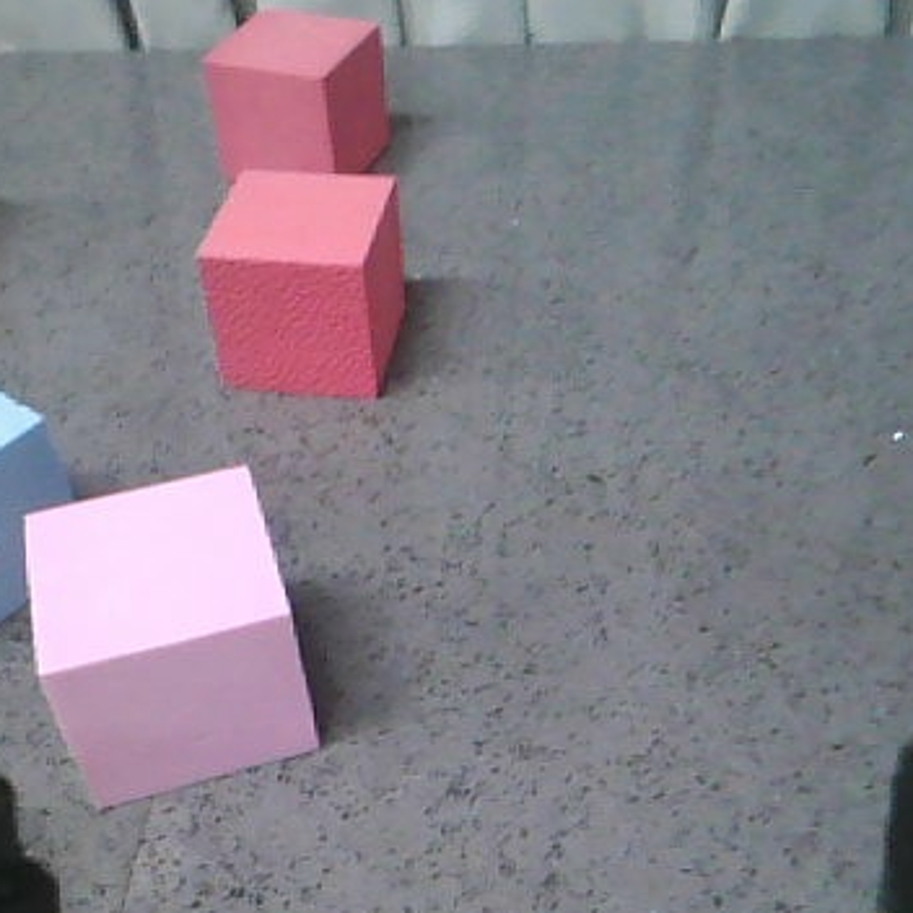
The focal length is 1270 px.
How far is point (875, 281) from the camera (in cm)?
51.6
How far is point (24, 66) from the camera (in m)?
0.708
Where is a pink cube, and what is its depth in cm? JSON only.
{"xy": [162, 613], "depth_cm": 32.1}
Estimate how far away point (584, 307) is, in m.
0.513
